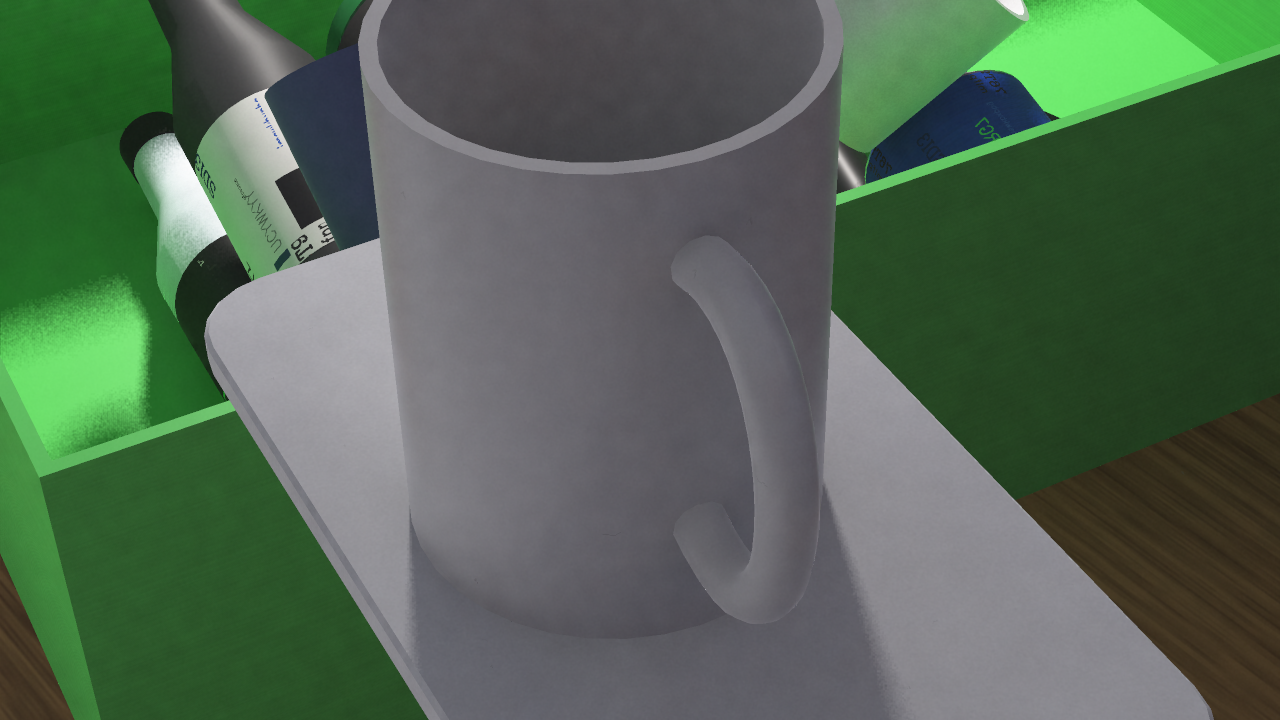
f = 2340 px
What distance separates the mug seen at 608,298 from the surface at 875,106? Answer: 511 millimetres
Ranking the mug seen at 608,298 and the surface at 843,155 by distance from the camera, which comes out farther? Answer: the surface at 843,155
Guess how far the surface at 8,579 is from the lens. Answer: 857 millimetres
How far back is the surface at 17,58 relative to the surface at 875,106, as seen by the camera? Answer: 166 millimetres
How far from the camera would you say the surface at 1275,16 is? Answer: 1047 millimetres
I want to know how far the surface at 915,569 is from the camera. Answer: 423 millimetres
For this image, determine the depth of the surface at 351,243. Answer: 743 millimetres
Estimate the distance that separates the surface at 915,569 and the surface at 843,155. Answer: 592 millimetres
